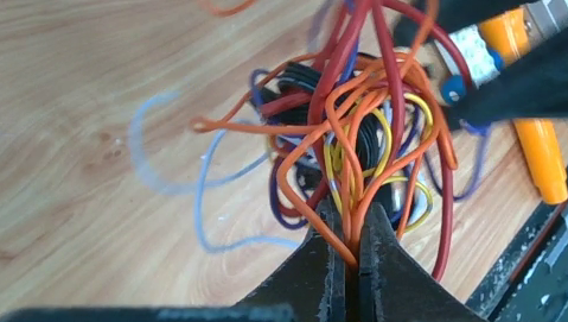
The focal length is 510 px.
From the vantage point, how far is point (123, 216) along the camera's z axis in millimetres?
310

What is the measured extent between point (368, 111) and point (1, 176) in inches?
8.74

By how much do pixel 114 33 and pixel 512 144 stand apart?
357mm

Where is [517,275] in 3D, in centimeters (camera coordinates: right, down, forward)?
(22.4, 10.9, 46.5)

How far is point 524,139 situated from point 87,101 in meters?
0.367

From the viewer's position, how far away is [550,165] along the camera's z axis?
452 millimetres

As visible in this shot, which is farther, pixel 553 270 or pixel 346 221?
pixel 553 270

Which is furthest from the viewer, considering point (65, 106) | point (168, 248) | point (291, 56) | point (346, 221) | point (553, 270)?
point (553, 270)

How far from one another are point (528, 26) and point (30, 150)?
0.421 metres

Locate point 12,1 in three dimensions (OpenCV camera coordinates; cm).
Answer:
(-14.1, -8.4, 29.0)

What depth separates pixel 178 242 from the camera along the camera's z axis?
12.72 inches

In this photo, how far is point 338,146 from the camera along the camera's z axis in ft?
0.438

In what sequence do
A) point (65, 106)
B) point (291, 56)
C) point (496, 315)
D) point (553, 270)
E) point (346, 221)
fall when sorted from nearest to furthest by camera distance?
point (346, 221) < point (65, 106) < point (291, 56) < point (496, 315) < point (553, 270)

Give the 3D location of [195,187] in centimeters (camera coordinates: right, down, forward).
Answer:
(-5.3, 1.6, 32.9)

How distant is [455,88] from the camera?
412 mm

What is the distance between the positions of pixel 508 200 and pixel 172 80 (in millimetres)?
322

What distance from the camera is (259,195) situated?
34.8cm

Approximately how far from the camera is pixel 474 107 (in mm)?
147

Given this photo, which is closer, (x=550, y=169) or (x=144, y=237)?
(x=144, y=237)

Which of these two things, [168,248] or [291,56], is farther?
[291,56]

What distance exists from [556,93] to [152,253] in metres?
0.245

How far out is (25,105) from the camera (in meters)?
0.291

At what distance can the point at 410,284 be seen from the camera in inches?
3.33
